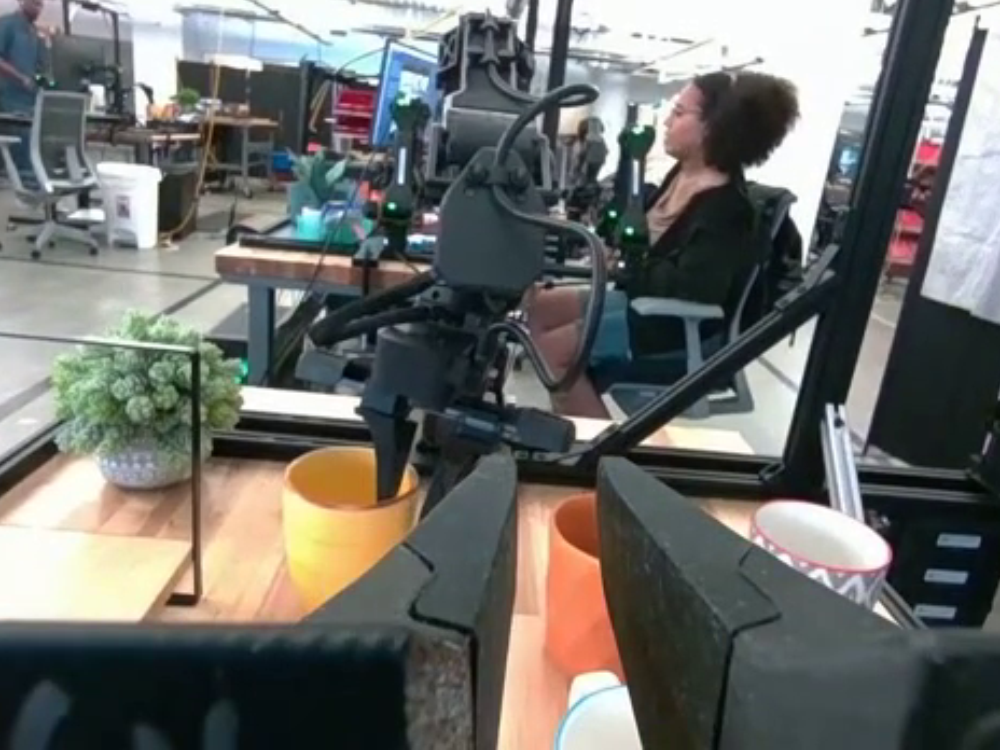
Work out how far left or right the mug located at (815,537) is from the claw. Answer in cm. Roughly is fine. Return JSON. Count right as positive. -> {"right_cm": 19}
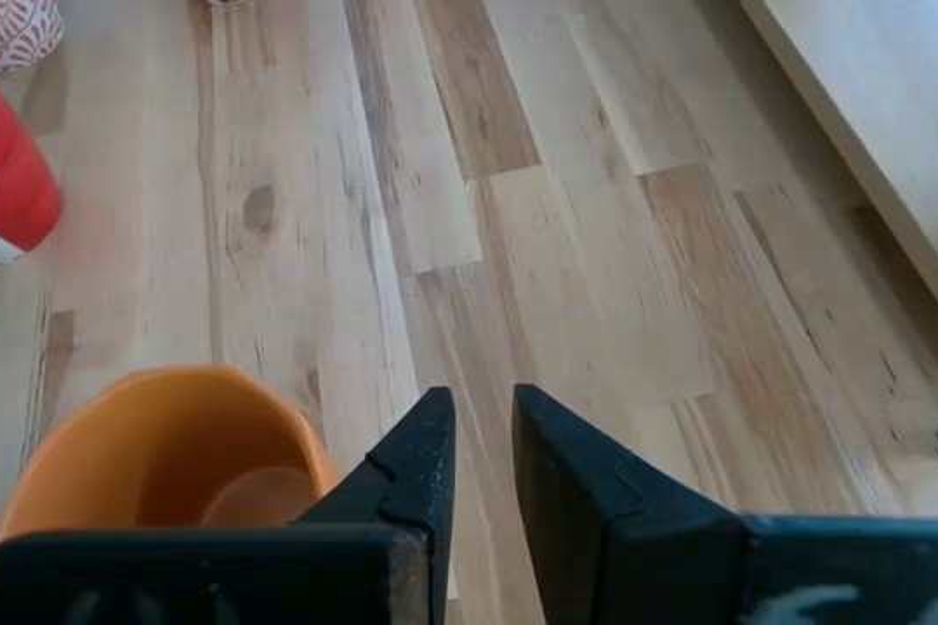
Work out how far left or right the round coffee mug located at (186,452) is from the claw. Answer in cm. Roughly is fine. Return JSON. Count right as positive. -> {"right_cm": -10}
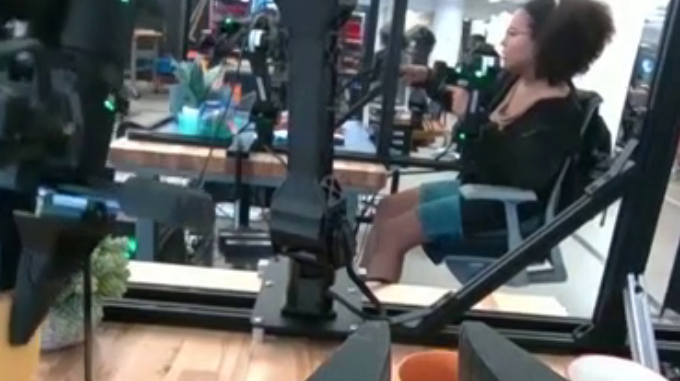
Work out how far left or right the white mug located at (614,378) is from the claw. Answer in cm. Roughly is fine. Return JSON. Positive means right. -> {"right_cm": 18}
